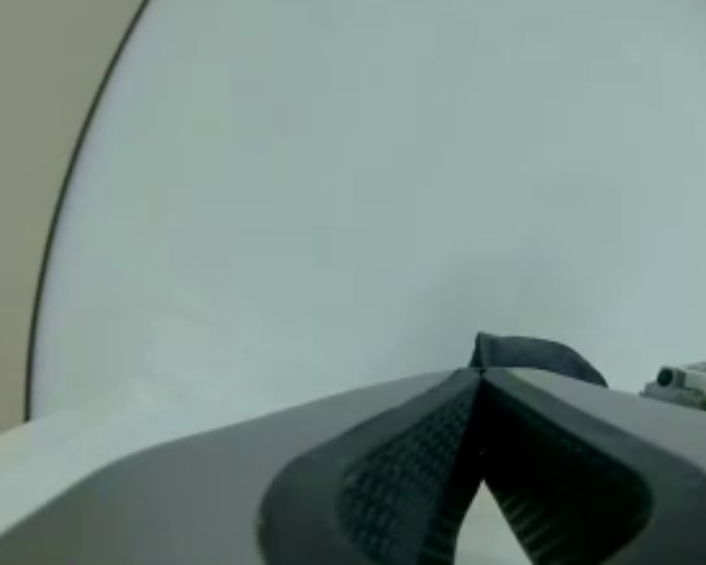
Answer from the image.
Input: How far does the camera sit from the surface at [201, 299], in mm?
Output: about 773 mm
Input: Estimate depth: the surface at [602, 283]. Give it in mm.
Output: about 698 mm
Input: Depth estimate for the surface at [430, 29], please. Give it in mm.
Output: about 701 mm
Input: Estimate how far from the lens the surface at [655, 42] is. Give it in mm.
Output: about 639 mm
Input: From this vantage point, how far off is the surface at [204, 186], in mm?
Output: about 760 mm
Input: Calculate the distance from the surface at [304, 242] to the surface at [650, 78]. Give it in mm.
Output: about 890 mm
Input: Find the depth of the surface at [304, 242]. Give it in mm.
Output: about 750 mm
